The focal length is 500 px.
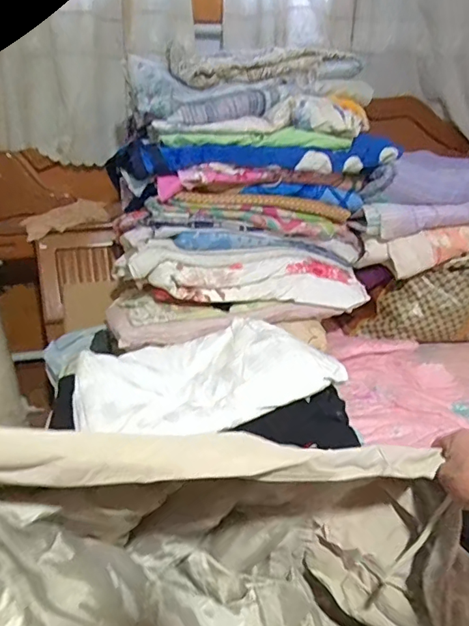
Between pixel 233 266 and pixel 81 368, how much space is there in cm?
45.7

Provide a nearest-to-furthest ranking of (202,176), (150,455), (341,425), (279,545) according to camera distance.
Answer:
(150,455)
(279,545)
(341,425)
(202,176)

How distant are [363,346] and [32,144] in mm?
1241

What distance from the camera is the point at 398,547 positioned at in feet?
1.905

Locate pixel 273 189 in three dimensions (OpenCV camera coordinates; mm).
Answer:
(103, -322, 1320)

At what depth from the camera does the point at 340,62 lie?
1.231 meters

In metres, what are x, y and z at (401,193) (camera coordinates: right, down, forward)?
(0.440, -0.315, 1.329)

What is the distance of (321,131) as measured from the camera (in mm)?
1234

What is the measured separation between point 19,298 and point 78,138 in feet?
2.070

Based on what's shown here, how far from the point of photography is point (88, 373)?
1056 mm

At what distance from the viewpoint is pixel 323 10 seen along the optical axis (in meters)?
1.729

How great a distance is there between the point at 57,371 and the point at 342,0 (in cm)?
157.9

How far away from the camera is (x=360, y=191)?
1.361m

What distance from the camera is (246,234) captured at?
129.7cm

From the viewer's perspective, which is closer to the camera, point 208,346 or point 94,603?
point 94,603

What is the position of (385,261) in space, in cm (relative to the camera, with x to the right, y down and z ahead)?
(42.1, -14.3, 140.2)

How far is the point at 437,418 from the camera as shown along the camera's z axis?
45.06 inches

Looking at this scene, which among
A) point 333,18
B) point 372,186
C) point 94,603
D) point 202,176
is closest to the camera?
point 94,603

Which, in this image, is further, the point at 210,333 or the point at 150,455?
the point at 210,333

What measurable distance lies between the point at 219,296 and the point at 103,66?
0.919 metres

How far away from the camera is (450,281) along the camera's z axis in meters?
1.426

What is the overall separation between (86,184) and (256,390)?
3.556 ft

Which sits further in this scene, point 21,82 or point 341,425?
point 21,82
